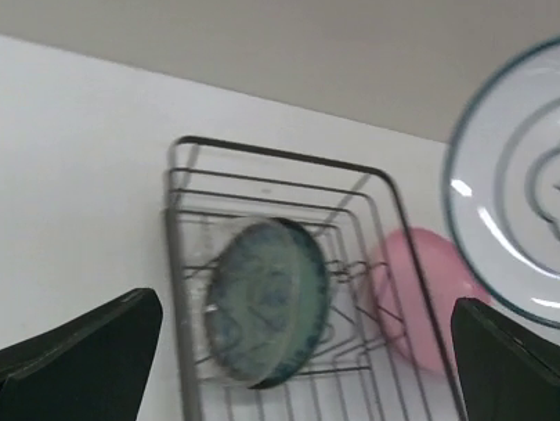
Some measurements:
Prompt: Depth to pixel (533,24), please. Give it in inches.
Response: 26

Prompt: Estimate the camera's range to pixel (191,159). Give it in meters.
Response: 0.61

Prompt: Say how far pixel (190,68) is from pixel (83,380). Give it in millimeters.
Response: 589

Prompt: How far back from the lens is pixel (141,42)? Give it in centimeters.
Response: 61

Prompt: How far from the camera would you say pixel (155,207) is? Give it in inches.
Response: 22

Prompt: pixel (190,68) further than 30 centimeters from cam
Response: yes

